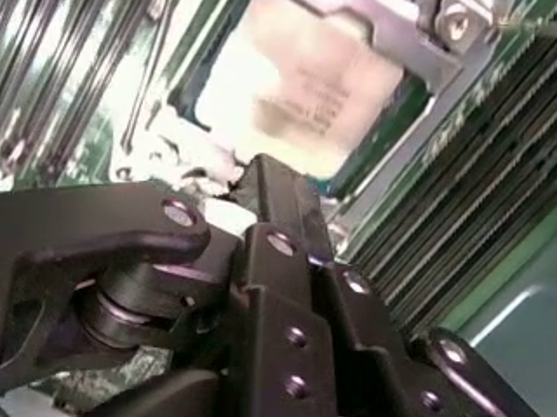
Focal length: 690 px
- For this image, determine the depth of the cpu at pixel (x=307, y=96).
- 181 mm.
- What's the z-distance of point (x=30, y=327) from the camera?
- 97 mm.
